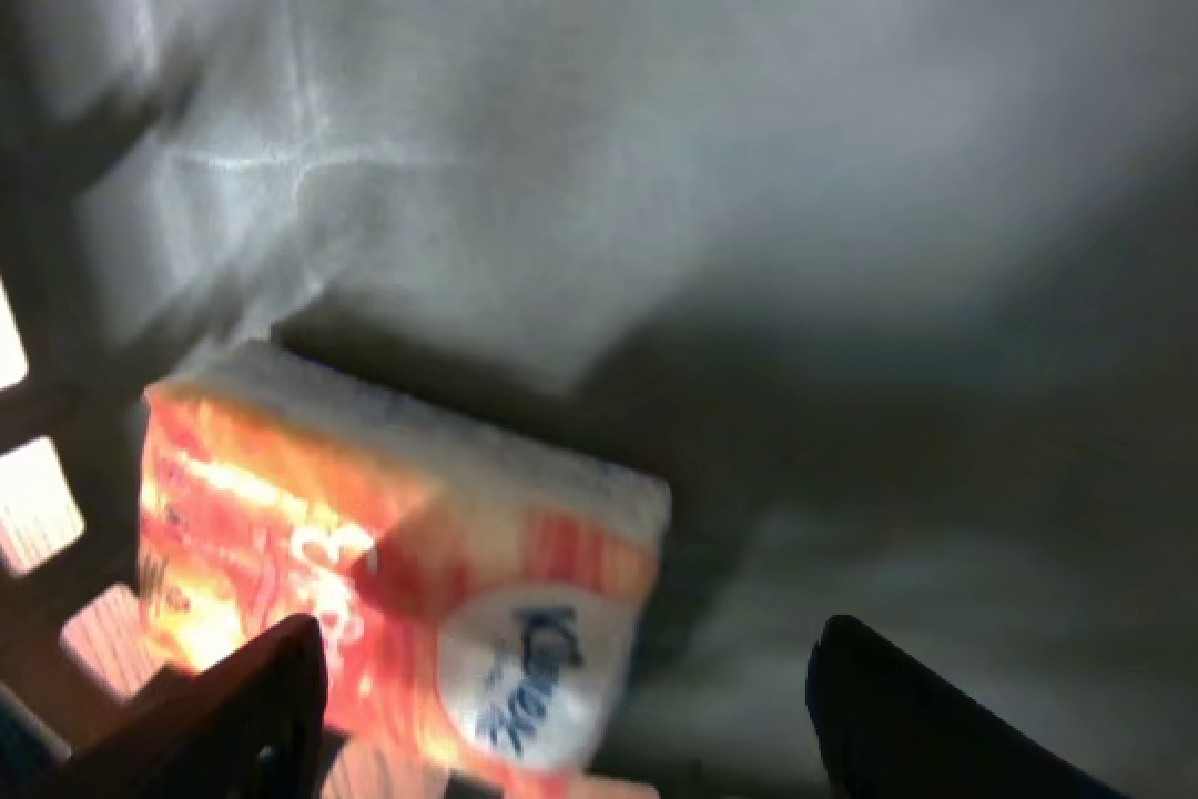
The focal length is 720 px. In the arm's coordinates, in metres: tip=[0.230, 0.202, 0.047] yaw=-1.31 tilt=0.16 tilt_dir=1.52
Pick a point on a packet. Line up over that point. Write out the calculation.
Packet: at (344, 507)
Where the gripper would land: (557, 654)
Offset right in the picture ≈ -0.030 m
Offset up in the picture ≈ 0.017 m
Picture right, in the arm's axes = (cos(yaw), sin(yaw)) = (cos(-1.31), sin(-1.31)) = (0.258, -0.966)
Picture up, in the arm's axes = (-sin(yaw), cos(yaw)) = (0.966, 0.258)
Move = offset right * picture right + offset up * picture up = -0.030 * (0.258, -0.966) + 0.017 * (0.966, 0.258) = (0.009, 0.033) m
New position = tip + move = (0.230, 0.202) + (0.009, 0.033) = (0.239, 0.235) m
Length of the move = sqrt(0.009^2 + 0.033^2) = 0.034 m
Lined up already (within 0.02 m)? 0.034 >= 0.02, so no
